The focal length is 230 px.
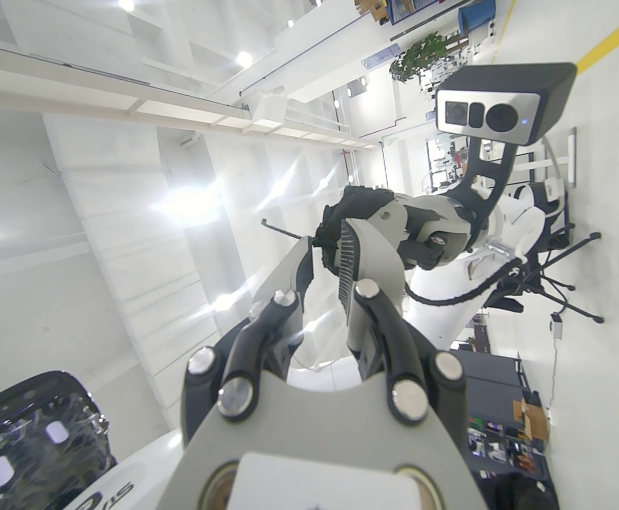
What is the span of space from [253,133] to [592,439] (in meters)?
7.052

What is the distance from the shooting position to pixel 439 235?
15.3 centimetres

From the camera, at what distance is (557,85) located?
0.099m

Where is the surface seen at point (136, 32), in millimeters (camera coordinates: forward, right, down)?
(3606, -2795, -3635)

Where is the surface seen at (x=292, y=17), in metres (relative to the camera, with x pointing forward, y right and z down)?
(5.264, -0.416, -5.973)

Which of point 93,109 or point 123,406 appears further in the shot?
point 123,406

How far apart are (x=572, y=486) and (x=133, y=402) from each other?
5928mm

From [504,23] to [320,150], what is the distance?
473.1 centimetres

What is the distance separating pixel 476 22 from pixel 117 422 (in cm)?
874.7

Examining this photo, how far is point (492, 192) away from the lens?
177 millimetres

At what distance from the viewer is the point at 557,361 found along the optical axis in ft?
8.930

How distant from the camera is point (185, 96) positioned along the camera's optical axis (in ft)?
12.613

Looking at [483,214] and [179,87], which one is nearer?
[483,214]

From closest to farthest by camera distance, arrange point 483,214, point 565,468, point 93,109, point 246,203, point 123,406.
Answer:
point 483,214, point 565,468, point 93,109, point 123,406, point 246,203

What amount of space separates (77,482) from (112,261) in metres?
4.371

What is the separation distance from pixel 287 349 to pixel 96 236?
4837 millimetres

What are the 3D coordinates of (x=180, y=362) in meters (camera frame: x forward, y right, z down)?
(4.475, -2.289, 1.908)

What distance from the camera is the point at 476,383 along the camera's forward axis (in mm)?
4103

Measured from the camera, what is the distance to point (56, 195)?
11.365 ft

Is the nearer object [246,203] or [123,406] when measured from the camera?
[123,406]

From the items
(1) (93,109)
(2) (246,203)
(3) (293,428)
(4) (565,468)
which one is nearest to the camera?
(3) (293,428)

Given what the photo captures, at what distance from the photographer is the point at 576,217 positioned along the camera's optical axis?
1.809 meters

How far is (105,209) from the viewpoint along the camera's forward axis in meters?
3.745
